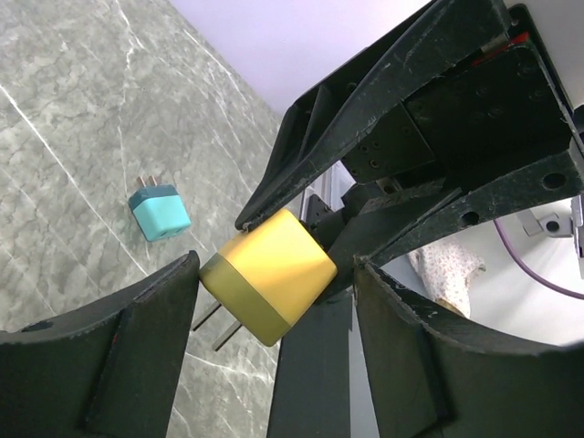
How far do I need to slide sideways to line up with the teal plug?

Centering the tool tip on the teal plug calls for a sideways translation of 4 in to the left.

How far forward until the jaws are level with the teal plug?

The gripper's remaining advance to be level with the teal plug is 5 in.

